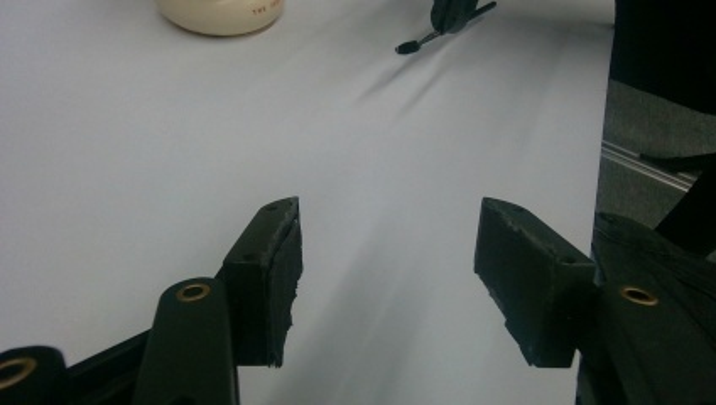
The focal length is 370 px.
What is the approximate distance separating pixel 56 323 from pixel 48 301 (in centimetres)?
1.2

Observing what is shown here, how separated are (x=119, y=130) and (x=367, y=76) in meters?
0.172

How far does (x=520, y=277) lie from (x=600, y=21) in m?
0.435

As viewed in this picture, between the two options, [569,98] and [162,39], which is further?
[569,98]

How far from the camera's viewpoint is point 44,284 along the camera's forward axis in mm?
164

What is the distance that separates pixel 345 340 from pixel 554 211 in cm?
15.3

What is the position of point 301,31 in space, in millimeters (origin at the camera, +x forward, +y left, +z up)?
(306, 48, 144)

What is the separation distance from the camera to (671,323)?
0.060 m

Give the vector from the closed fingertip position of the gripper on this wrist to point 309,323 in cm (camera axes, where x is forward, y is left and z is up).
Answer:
(5.6, 3.2, -4.8)

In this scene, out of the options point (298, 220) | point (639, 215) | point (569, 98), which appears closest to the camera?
point (298, 220)

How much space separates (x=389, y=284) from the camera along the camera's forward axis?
0.186 m

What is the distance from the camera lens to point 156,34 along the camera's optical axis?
279 mm

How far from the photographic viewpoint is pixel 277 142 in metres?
0.231

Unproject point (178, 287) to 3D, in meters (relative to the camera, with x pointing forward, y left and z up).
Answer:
(0.070, 0.034, -0.016)

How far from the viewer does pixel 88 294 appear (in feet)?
0.539

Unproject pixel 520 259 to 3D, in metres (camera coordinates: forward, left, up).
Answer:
(0.081, -0.036, -0.013)

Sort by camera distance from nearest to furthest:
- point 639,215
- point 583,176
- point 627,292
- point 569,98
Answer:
1. point 627,292
2. point 583,176
3. point 569,98
4. point 639,215

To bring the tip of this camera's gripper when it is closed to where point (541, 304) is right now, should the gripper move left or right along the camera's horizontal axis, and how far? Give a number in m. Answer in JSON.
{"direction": "right", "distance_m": 0.027}

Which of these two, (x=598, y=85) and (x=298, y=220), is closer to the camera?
(x=298, y=220)

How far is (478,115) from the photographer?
27.2 cm

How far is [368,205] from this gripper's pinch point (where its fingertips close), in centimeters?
9.9

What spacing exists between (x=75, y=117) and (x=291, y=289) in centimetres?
21.9

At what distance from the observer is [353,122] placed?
250mm

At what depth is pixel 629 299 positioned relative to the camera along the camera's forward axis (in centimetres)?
6.5

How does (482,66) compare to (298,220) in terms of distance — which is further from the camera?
(482,66)

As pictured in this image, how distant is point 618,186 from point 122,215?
133.9 cm

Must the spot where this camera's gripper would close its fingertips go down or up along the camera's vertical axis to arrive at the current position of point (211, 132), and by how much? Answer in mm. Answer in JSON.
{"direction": "up", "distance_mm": 52}
